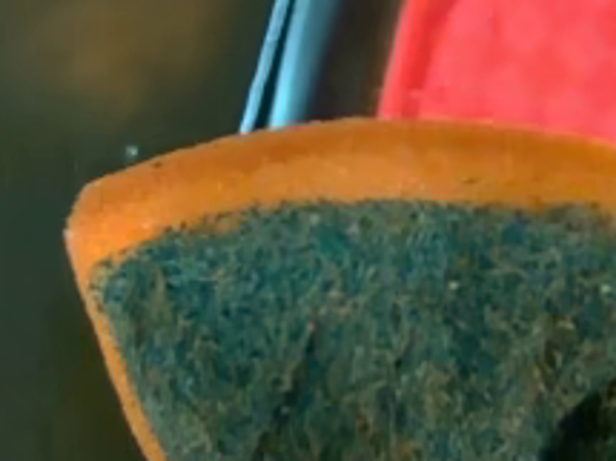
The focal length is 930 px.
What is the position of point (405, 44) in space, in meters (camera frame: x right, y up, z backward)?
(0.025, 0.045, -0.234)

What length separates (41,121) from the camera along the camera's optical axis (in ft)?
0.760

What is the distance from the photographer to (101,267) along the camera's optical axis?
0.078m

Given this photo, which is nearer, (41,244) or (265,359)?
(265,359)

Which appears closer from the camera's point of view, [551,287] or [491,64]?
[551,287]

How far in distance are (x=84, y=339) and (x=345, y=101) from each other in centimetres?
8.9

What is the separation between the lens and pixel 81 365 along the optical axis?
0.235 metres

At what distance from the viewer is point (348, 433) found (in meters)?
0.075

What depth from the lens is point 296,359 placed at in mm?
74

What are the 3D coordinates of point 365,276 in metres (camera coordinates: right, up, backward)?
(0.005, -0.004, -0.073)

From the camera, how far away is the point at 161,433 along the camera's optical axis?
0.078 meters

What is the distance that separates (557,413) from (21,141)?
7.16 inches

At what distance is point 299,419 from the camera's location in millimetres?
75

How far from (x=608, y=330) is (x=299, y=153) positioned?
0.029m

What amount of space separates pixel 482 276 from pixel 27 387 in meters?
0.184

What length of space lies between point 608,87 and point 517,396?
199mm

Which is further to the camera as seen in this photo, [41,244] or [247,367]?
[41,244]

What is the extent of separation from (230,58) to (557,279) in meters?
0.174

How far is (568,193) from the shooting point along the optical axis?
0.241 ft

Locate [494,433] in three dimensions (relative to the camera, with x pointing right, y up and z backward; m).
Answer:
(0.015, -0.017, -0.075)

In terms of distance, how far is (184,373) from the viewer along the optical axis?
7.6 cm
